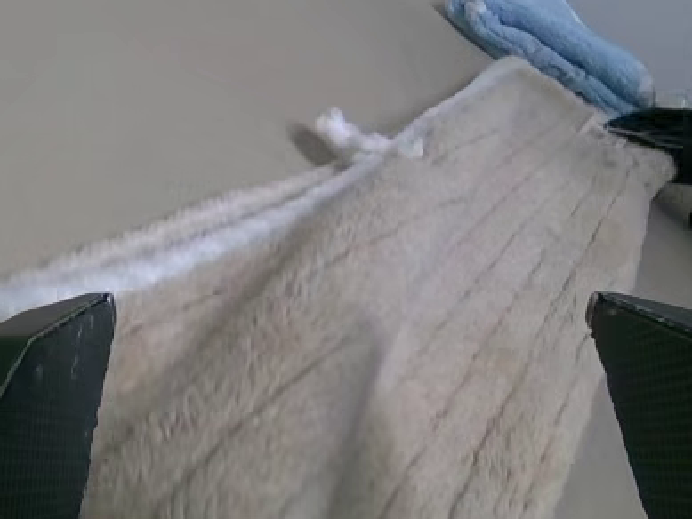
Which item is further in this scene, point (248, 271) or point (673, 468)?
point (248, 271)

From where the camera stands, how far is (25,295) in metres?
0.123

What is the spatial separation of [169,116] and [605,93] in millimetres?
354

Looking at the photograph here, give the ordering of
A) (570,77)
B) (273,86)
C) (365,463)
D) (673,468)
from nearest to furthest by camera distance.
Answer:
(673,468)
(365,463)
(273,86)
(570,77)

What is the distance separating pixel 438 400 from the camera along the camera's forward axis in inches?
6.55

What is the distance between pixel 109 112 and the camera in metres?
0.183

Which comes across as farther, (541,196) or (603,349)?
(541,196)

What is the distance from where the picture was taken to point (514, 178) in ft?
0.981

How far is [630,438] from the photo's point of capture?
9.7cm

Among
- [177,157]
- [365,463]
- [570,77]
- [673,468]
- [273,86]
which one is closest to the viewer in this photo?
[673,468]

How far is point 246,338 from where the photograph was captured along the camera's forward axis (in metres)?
0.141

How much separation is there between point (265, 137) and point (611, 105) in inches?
12.73

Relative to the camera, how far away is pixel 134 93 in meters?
0.197

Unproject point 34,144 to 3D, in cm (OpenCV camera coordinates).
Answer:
(-7.3, -2.7, 15.8)

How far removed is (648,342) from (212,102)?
6.33 inches

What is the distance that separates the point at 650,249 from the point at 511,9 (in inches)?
8.01

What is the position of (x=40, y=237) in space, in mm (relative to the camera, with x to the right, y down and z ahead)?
(-62, -4, 137)

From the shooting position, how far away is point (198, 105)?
211mm

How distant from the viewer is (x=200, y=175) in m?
0.184

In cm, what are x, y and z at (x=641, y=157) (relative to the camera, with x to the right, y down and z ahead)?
(17.0, -5.9, 42.3)

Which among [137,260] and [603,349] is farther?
[137,260]

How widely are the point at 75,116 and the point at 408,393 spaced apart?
0.352 ft

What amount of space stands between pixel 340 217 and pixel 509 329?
60 millimetres
